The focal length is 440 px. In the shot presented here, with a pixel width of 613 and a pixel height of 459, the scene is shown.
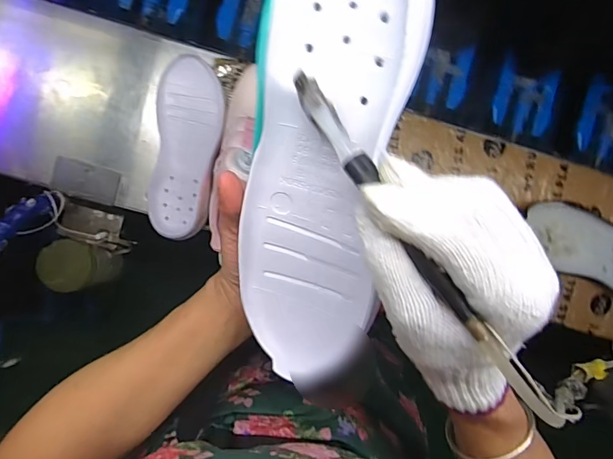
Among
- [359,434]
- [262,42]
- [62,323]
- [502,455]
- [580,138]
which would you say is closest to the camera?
[262,42]

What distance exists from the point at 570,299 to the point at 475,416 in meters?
0.47

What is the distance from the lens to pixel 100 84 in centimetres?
58.8

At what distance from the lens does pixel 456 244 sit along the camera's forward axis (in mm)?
199

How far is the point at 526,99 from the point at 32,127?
0.69 meters

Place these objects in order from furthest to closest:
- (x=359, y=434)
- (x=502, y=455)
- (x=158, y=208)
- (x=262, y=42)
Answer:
(x=158, y=208) → (x=359, y=434) → (x=502, y=455) → (x=262, y=42)

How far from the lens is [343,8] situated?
0.806ft

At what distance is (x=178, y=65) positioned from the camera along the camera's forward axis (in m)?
0.58

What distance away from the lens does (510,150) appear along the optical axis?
62.2cm

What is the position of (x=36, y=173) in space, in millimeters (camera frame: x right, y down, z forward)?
(-353, -74, 590)

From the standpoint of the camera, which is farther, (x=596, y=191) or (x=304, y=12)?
(x=596, y=191)

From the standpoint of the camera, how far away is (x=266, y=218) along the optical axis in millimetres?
305

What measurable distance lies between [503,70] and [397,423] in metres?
0.52

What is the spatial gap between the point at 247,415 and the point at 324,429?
6.7cm

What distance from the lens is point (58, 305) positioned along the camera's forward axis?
1.06 m

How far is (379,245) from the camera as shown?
220 millimetres

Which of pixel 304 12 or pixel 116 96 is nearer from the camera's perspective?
pixel 304 12

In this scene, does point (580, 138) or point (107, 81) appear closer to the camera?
point (107, 81)

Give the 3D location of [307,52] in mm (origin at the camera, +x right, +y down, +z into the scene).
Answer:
(1, -104, 259)

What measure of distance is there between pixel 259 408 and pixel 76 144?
1.401ft

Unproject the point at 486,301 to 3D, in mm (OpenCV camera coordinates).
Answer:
(82, 33, 198)

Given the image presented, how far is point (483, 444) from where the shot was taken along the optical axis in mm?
283

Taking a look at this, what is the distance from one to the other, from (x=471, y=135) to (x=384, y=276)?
46.9 centimetres
